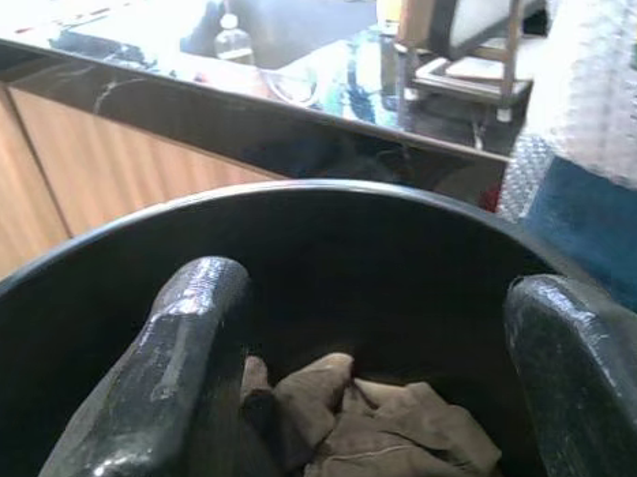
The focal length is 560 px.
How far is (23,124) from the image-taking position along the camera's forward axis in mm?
1211

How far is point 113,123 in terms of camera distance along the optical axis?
0.947 metres

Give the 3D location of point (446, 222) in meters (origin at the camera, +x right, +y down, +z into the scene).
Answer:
(0.068, -0.008, 0.292)

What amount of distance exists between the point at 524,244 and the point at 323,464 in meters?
0.181

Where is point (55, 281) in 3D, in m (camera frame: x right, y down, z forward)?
(-0.137, 0.022, 0.289)

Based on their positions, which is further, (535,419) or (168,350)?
(535,419)

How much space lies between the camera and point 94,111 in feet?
3.186

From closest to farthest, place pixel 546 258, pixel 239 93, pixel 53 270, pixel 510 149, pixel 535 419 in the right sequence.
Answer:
pixel 535 419 → pixel 546 258 → pixel 53 270 → pixel 510 149 → pixel 239 93

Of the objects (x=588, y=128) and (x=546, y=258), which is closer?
(x=546, y=258)

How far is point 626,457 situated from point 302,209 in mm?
269

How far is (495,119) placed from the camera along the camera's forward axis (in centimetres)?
54.3

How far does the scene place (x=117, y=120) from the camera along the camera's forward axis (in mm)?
939

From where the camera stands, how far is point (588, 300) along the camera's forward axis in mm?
78

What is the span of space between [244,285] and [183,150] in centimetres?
77.7

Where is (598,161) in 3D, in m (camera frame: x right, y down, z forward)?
(0.162, -0.045, 0.314)

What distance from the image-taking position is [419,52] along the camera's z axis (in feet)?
2.051

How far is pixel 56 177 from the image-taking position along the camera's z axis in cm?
124.6

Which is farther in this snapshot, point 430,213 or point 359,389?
point 359,389

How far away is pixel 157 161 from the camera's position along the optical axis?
900 millimetres

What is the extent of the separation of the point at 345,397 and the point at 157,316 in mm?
324

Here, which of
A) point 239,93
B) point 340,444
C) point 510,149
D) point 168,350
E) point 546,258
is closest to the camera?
point 168,350

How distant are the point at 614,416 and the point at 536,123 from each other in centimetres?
35.2
